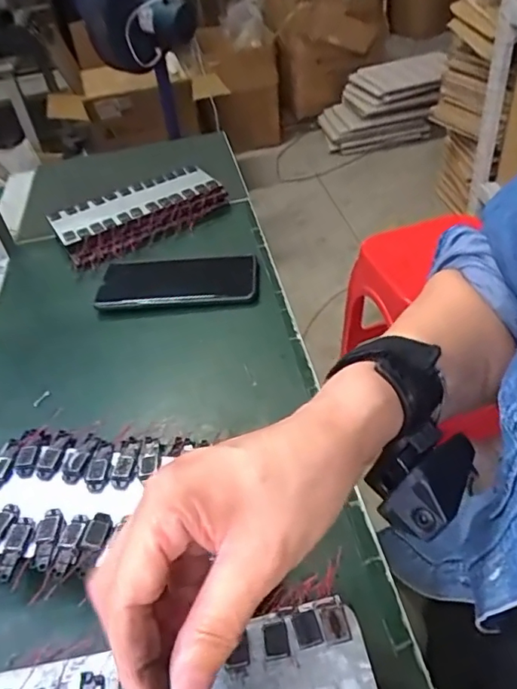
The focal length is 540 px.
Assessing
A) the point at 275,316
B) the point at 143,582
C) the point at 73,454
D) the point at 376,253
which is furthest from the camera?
the point at 376,253

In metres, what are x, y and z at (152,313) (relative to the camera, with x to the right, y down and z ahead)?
(-0.105, -0.031, 0.535)

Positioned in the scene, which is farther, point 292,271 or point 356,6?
point 356,6

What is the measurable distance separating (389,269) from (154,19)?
42.37 inches

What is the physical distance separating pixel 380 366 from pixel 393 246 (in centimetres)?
93.2

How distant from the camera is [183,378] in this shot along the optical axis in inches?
18.36

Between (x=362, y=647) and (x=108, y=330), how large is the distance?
0.372 metres

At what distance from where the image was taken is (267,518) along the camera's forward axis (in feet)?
0.679

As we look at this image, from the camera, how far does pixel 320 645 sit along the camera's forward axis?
10.49 inches

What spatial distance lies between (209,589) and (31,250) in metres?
0.553

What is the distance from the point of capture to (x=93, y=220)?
61.8 cm

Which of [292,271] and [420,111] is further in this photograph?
[420,111]

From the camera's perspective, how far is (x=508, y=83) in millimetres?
1425

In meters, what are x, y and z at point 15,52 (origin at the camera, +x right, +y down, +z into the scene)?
(-0.996, -1.196, 2.210)

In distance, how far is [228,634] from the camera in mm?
203

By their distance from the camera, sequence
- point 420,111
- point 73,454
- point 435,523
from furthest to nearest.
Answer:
point 420,111
point 73,454
point 435,523

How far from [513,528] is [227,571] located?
0.399 ft

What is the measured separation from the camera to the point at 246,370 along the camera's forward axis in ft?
1.517

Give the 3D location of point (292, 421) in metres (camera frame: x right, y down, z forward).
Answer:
(0.015, 0.034, 0.239)

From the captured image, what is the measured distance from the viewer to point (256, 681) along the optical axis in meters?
0.259

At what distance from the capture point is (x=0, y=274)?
2.024 feet

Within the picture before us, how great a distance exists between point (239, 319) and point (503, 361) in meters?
0.257

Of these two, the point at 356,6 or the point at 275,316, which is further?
the point at 356,6
